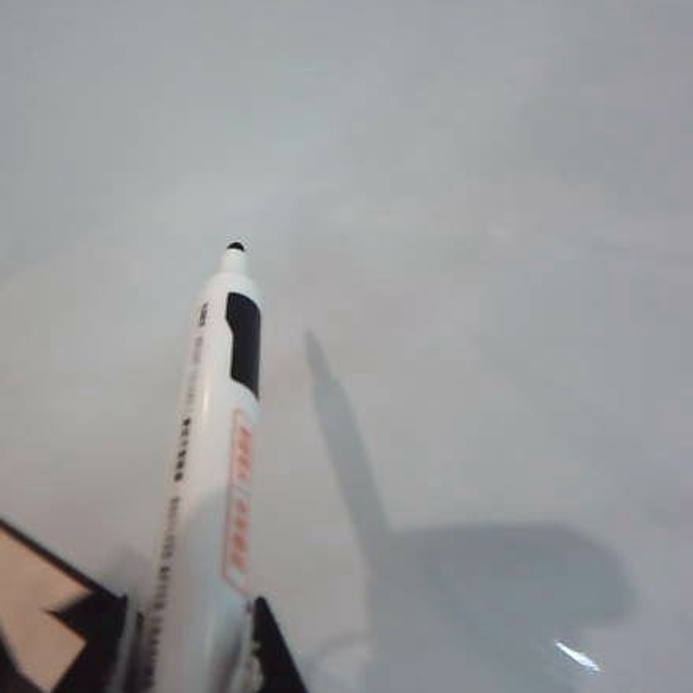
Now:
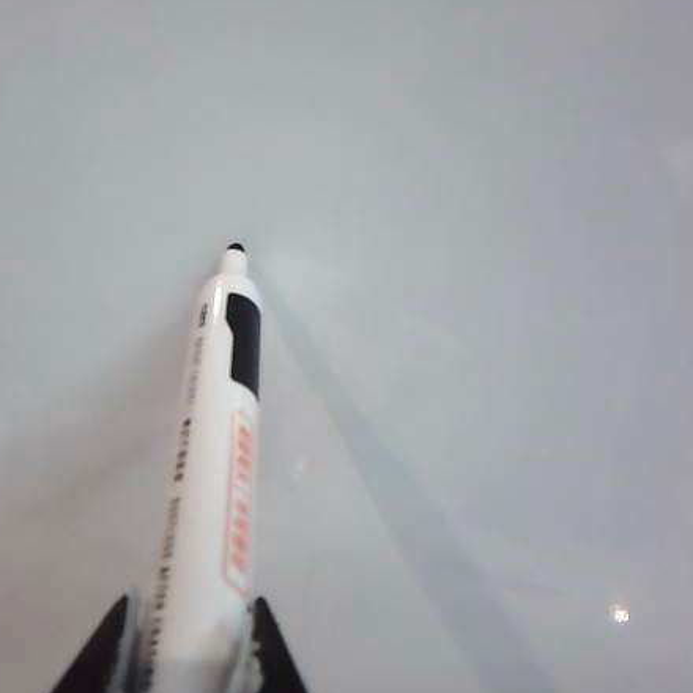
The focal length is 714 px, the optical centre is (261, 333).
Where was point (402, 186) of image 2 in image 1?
out of view
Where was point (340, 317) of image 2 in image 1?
out of view
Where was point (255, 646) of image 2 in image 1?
on the gripper
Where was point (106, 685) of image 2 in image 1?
on the gripper
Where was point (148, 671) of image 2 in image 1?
on the gripper
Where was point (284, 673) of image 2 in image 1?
on the gripper
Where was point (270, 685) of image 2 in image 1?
on the gripper
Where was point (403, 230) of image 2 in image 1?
out of view
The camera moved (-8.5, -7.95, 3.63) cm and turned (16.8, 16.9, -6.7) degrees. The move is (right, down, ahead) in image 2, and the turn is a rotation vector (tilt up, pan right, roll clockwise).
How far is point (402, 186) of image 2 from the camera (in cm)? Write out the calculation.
Same point in image 1: out of view, so can't triangulate
Depth: about 16.7 cm
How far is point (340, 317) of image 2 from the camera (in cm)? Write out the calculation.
Same point in image 1: out of view, so can't triangulate
Depth: about 17.2 cm
